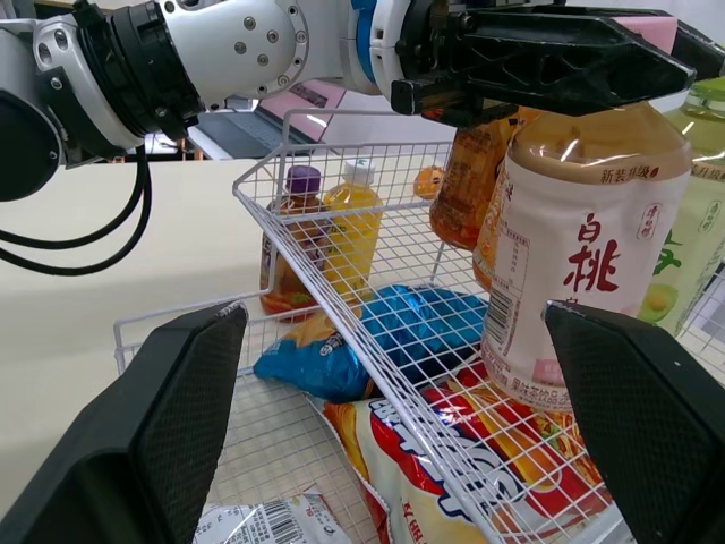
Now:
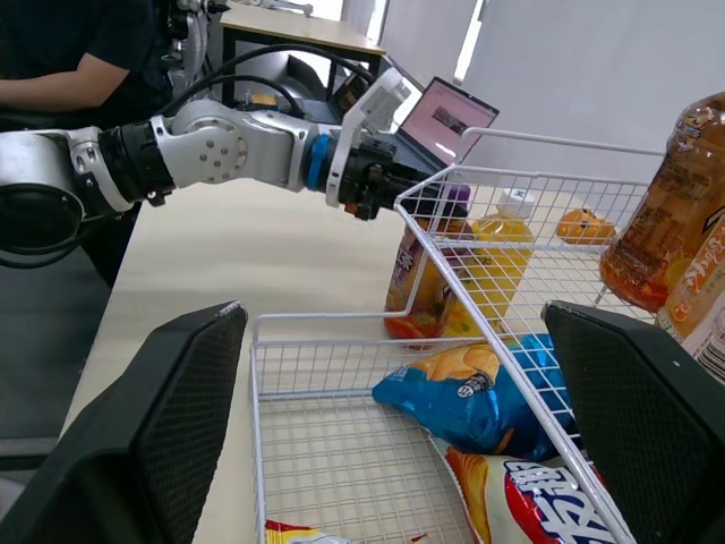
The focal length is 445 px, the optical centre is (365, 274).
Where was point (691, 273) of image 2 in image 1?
[489, 214]
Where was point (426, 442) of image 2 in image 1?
[308, 404]
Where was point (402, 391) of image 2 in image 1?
[279, 363]
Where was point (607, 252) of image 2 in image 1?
[433, 205]
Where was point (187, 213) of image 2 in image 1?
[25, 226]
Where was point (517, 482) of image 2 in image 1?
[379, 417]
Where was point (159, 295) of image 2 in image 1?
[4, 320]
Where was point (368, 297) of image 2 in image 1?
[240, 281]
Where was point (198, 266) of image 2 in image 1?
[49, 282]
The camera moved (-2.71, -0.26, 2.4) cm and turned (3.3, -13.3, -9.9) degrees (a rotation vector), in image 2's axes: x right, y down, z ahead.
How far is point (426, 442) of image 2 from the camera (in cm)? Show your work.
Same point in image 1: (308, 404)
Lens distortion: small
Corrected for the turn = (308, 404) rotated by (-3.3, 13.3, 9.9) degrees = (387, 428)
Parallax in x = 387 - 426 = -39 px
Pixels from centre = 387 - 365 = 22 px
Depth = (focal length × move right - pixels from centre × move ahead) / parallax = (445 × (-2.71) - 22 × 2.4) / (-39) = (-1205.95 - 52.8) / (-39) = -1258.75 / (-39) = 32.3 cm
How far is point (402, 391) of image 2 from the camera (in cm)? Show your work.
Same point in image 1: (279, 363)
Lens distortion: small
Corrected for the turn = (279, 363) rotated by (-3.3, 13.3, 9.9) degrees = (366, 381)
Parallax in x = 366 - 402 = -36 px
Pixels from centre = 366 - 365 = 1 px
Depth = (focal length × move right - pixels from centre × move ahead) / parallax = (445 × (-2.71) - 1 × 2.4) / (-36) = (-1205.95 - 2.4) / (-36) = -1208.35 / (-36) = 33.6 cm
